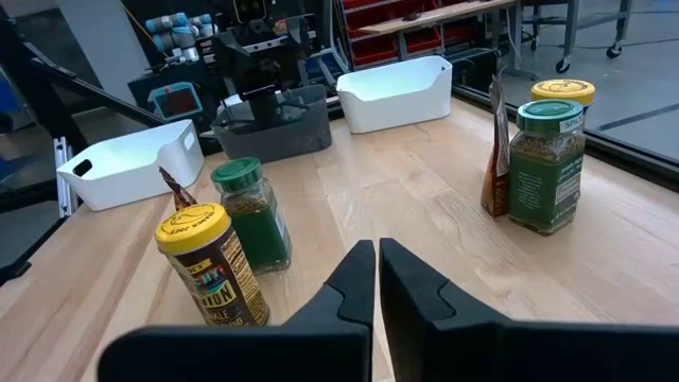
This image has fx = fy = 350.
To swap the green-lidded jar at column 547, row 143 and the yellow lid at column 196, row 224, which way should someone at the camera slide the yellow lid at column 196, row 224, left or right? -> Right
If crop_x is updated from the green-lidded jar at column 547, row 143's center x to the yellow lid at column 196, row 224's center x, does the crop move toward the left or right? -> Left
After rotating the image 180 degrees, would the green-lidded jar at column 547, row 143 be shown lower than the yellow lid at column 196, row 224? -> Yes
